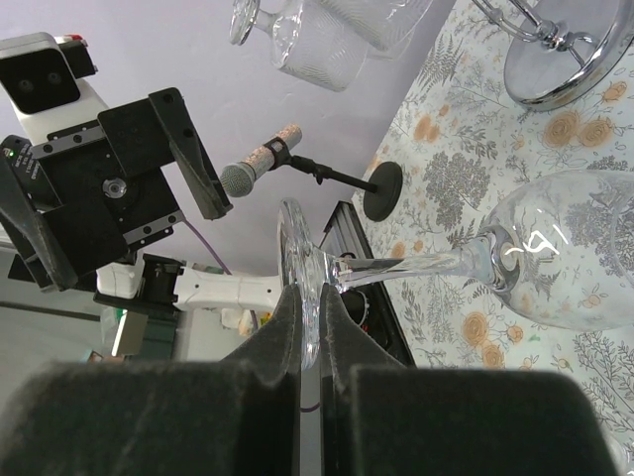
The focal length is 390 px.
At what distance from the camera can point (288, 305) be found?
115mm

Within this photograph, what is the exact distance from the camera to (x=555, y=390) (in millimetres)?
33

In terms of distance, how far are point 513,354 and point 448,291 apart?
0.421 feet

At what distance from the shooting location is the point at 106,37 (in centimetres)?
64.9

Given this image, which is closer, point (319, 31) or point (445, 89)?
point (319, 31)

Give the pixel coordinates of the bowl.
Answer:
(564, 248)

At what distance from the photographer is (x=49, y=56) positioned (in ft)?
0.840

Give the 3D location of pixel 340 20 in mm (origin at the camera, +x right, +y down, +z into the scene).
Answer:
(17, -167, 291)

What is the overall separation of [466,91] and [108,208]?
1.686 feet

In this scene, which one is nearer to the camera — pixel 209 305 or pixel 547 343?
pixel 547 343

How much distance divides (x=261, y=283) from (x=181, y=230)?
385 mm

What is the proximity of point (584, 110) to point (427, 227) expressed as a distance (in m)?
0.250

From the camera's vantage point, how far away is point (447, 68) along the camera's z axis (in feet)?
2.084

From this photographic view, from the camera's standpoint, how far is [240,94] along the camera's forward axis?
743 millimetres

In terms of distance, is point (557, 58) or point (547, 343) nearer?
point (547, 343)

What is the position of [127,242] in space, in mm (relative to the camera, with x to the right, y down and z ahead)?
(-142, 0, 288)

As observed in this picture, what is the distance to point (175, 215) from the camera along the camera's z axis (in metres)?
0.306

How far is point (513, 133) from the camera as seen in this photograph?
469 millimetres
